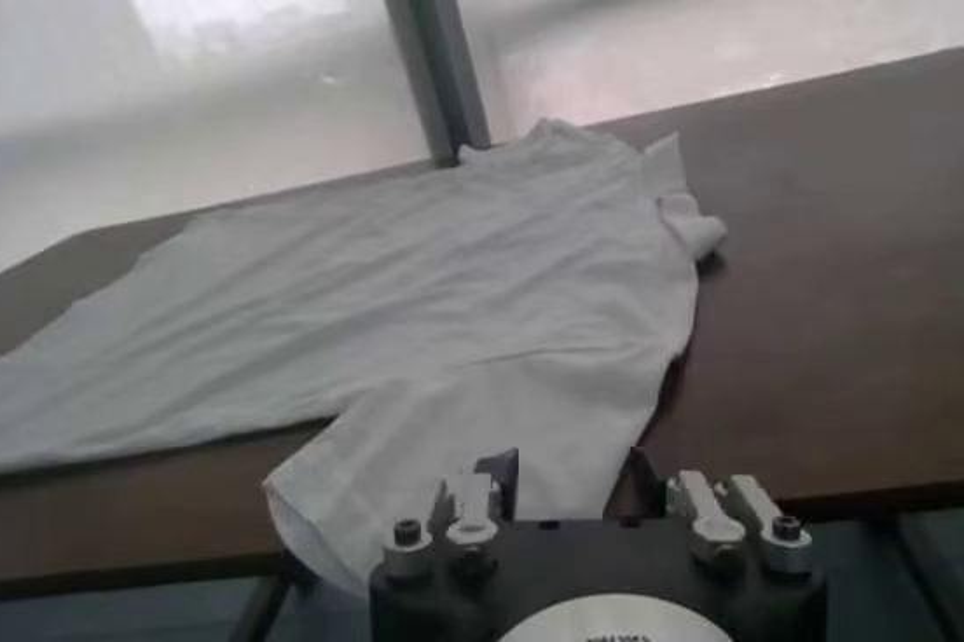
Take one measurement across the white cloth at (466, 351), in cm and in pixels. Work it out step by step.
True span ~ 36.6 cm
Opposite edges: (71, 462), (695, 287)
Span in the image = sqrt((695 - 71)**2 + (462 - 287)**2) = 648 px
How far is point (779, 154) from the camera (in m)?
0.491
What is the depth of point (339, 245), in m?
0.518
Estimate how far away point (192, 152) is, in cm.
94.8
